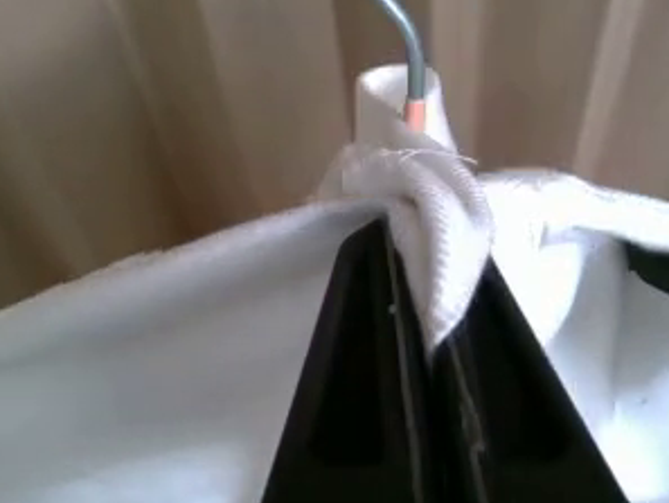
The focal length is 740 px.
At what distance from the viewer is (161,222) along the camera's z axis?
2.842 feet

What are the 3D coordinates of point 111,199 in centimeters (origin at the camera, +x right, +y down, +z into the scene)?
(-24.4, -5.7, 81.4)

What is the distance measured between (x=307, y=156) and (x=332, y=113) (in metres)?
0.06

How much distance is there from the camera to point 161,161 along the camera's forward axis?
2.632 ft

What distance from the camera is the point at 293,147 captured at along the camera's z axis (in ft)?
2.78

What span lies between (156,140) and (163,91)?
0.06 metres

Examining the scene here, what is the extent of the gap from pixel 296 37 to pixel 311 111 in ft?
0.34

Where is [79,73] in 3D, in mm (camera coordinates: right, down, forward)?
(-236, -166, 693)

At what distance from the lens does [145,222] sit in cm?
85.8

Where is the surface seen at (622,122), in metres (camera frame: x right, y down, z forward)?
(0.384, -0.171, 0.966)

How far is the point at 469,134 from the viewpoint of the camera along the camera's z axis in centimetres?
93.5

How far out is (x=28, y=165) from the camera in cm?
74.3

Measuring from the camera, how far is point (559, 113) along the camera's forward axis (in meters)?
0.91

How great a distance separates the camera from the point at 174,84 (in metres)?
0.73

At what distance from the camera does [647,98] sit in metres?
0.94

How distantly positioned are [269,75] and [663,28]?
47.1cm

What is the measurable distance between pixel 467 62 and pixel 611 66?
0.19 metres

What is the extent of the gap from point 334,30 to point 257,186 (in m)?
0.21
